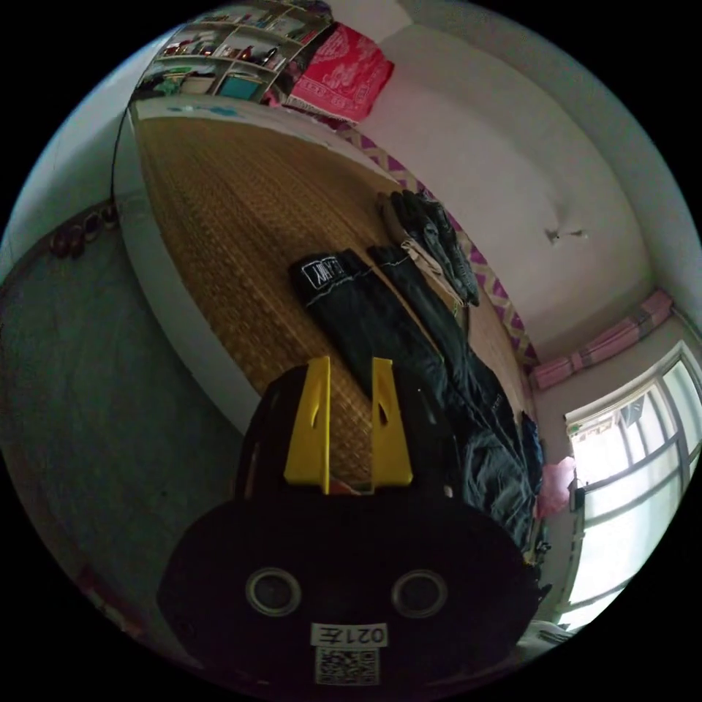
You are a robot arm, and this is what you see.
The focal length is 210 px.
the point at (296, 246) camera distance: 30 cm
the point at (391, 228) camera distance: 58 cm
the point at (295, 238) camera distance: 31 cm
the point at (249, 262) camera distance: 23 cm
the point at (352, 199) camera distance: 57 cm
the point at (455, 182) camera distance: 158 cm
